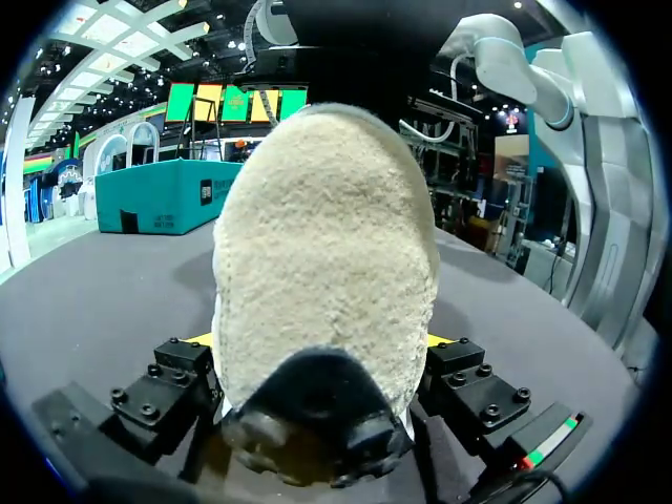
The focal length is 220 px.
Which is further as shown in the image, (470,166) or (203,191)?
(470,166)

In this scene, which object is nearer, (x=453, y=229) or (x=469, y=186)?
(x=469, y=186)

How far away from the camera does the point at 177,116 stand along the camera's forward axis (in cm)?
447.4

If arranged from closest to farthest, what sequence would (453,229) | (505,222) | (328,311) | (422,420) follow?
1. (328,311)
2. (422,420)
3. (505,222)
4. (453,229)

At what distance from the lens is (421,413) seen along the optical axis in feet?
0.264

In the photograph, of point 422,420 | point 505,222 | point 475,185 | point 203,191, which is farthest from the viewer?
point 475,185

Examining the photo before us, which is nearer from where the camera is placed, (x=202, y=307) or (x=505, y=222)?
(x=202, y=307)

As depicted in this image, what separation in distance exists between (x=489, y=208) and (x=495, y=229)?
306 mm

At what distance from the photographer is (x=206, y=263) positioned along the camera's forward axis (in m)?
0.248

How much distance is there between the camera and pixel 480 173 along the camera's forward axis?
230.7cm

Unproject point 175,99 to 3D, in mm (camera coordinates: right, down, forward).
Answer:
(-4427, -4399, 4105)

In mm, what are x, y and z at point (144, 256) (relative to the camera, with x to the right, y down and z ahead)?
(-268, 8, 240)

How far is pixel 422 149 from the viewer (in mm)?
2115

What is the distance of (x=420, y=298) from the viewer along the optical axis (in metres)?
0.055

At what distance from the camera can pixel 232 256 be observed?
2.06 inches

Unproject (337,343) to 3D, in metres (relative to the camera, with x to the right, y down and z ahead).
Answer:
(0.002, 0.021, 0.049)

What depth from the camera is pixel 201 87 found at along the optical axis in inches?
176.88

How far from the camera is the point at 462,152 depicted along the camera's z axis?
2.074 meters

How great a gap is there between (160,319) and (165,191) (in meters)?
0.292

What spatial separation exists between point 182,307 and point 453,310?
25.0 centimetres

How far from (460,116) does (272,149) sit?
0.360ft

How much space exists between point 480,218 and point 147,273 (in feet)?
11.305

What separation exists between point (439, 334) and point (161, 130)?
7.262 m
